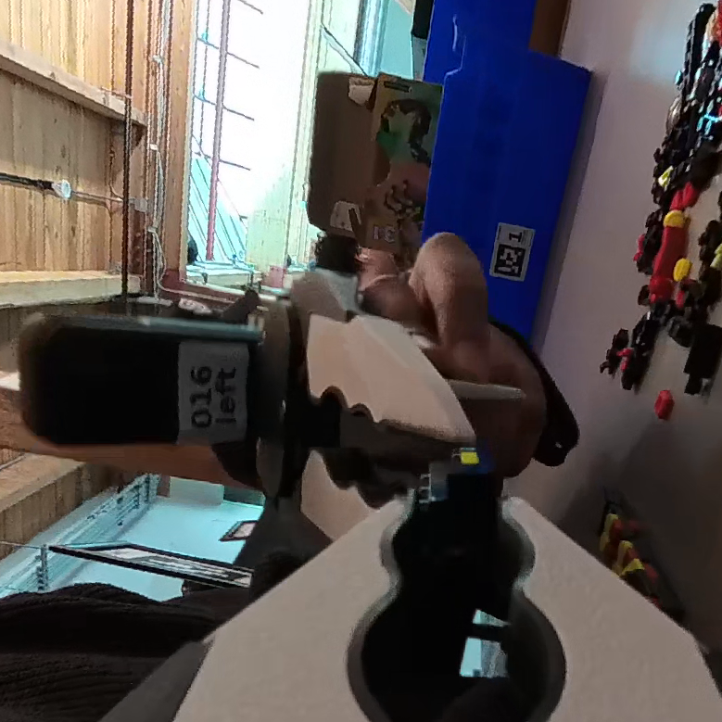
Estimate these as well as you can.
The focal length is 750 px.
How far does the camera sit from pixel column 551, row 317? 55 cm
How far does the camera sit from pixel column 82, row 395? 28 cm
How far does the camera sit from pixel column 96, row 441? 28 cm
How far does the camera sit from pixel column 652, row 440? 27 cm
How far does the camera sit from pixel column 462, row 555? 14 cm
